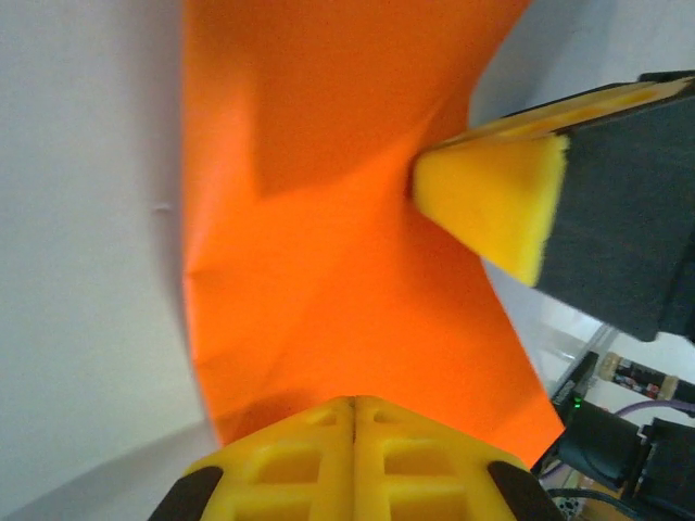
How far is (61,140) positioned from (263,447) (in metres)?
0.06

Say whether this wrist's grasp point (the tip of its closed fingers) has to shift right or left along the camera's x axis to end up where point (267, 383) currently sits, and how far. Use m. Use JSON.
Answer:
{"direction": "left", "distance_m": 0.021}

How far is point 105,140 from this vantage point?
61 millimetres

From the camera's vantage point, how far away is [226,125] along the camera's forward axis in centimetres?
7.3

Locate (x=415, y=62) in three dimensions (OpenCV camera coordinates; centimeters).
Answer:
(1.6, -4.7, 10.2)

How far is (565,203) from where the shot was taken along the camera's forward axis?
9.2 centimetres

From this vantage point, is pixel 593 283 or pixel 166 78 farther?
pixel 593 283

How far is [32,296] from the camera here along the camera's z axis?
0.06 meters

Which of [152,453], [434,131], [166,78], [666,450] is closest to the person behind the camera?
[166,78]

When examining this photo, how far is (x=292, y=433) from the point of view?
0.242 feet

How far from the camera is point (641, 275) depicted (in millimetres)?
95

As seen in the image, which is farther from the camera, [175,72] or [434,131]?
[434,131]

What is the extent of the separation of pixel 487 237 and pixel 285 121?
0.180ft

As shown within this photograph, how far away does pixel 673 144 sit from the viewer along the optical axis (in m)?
0.09

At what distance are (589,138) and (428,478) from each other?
7.3cm

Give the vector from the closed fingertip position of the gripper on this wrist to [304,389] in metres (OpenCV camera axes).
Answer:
(-0.013, -0.001, 0.017)

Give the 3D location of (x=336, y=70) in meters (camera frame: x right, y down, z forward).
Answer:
(-0.002, -0.039, 0.087)

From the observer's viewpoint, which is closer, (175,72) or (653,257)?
(175,72)

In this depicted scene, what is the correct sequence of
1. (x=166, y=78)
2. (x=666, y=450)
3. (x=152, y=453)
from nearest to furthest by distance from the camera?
(x=166, y=78)
(x=152, y=453)
(x=666, y=450)

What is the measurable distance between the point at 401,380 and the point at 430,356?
1.4 cm

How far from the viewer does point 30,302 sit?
6.1 cm

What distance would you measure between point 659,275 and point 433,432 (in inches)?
2.55

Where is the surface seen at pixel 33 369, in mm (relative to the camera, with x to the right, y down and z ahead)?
(-47, 17, 64)

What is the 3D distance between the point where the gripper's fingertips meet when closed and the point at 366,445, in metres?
0.03

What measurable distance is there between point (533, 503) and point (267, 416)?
0.07m

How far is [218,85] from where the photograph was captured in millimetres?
70

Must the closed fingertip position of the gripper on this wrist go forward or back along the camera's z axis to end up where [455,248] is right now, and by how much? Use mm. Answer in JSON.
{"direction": "forward", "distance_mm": 46}
